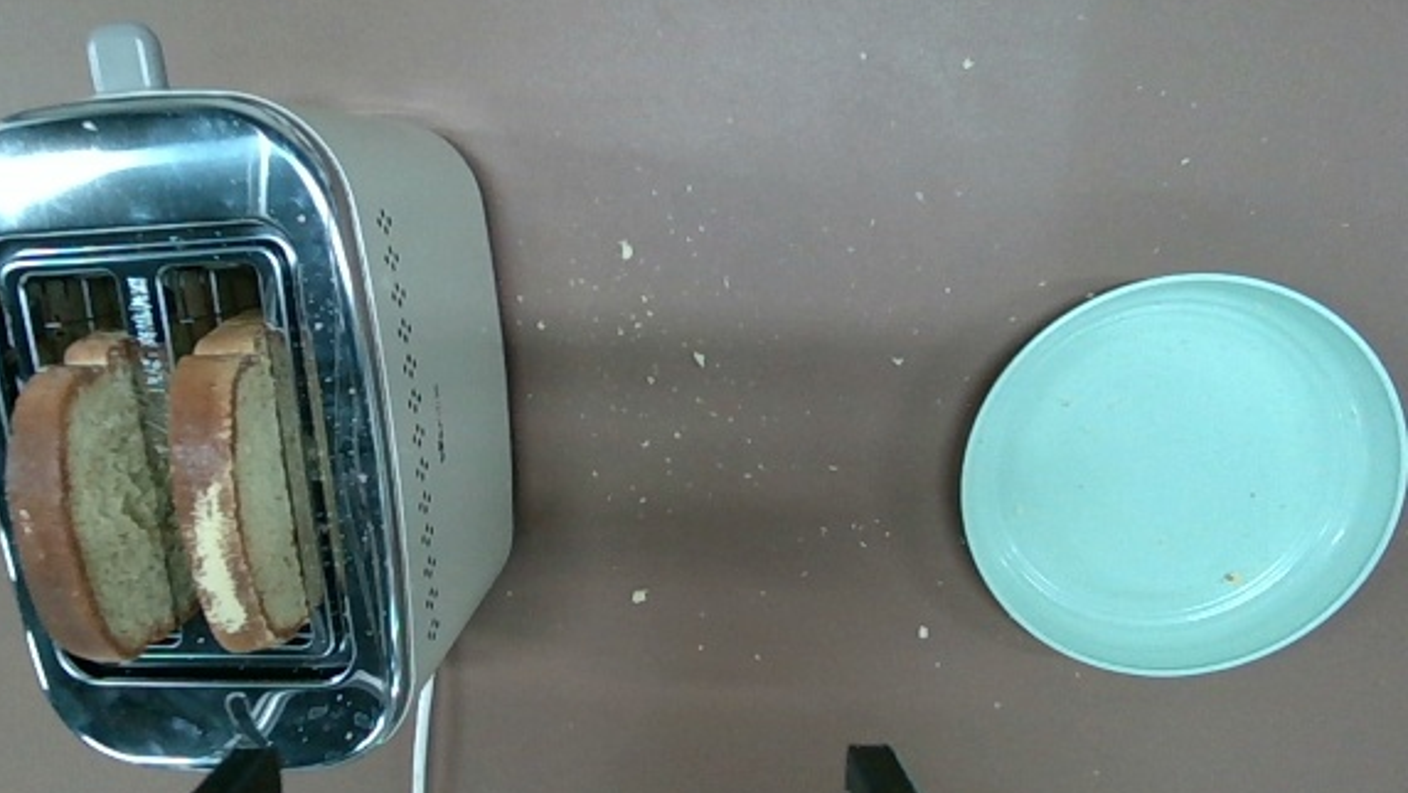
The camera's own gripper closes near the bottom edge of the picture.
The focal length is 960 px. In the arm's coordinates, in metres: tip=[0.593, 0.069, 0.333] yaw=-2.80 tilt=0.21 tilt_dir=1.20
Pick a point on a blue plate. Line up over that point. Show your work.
Blue plate: pixel (1180, 491)
Spot straight below the gripper: (701, 364)
Offset right in the image ≈ 0.236 m
Offset up in the image ≈ -0.059 m
Image right, in the arm's axes = (cos(yaw), sin(yaw)) = (cos(-2.80), sin(-2.80)) = (-0.942, -0.335)
Image up, in the arm's axes = (-sin(yaw), cos(yaw)) = (0.335, -0.942)
Move = offset right · image right + offset up · image up = 0.236 · (-0.942, -0.335) + (-0.059) · (0.335, -0.942) = (-0.242, -0.023) m
New position = tip + move = (0.593, 0.069) + (-0.242, -0.023) = (0.351, 0.046) m
Length of the move = √((-0.242)² + (-0.023)²) = 0.243 m
Lined up before the move (within 0.02 m)? 0.243 ≥ 0.02, so no
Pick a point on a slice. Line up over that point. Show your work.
Slice: pixel (87, 503)
Spot straight below the gripper: (701, 364)
Offset right in the image ≈ -0.176 m
Offset up in the image ≈ 0.001 m
Image right, in the arm's axes = (cos(yaw), sin(yaw)) = (cos(-2.80), sin(-2.80)) = (-0.942, -0.335)
Image up, in the arm's axes = (-sin(yaw), cos(yaw)) = (0.335, -0.942)
Move = offset right · image right + offset up · image up = -0.176 · (-0.942, -0.335) + 0.001 · (0.335, -0.942) = (0.166, 0.058) m
New position = tip + move = (0.593, 0.069) + (0.166, 0.058) = (0.759, 0.127) m
Length of the move = √(0.166² + 0.058²) = 0.176 m
Lined up before the move (within 0.02 m)? 0.176 ≥ 0.02, so no
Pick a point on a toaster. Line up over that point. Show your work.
Toaster: pixel (146, 210)
Spot straight below the gripper: (701, 364)
Offset right in the image ≈ -0.169 m
Offset up in the image ≈ 0.089 m
Image right, in the arm's axes = (cos(yaw), sin(yaw)) = (cos(-2.80), sin(-2.80)) = (-0.942, -0.335)
Image up, in the arm's axes = (-sin(yaw), cos(yaw)) = (0.335, -0.942)
Move = offset right · image right + offset up · image up = -0.169 · (-0.942, -0.335) + 0.089 · (0.335, -0.942) = (0.189, -0.027) m
New position = tip + move = (0.593, 0.069) + (0.189, -0.027) = (0.782, 0.042) m
Length of the move = √(0.189² + (-0.027)²) = 0.191 m
Lined up before the move (within 0.02 m)? 0.191 ≥ 0.02, so no
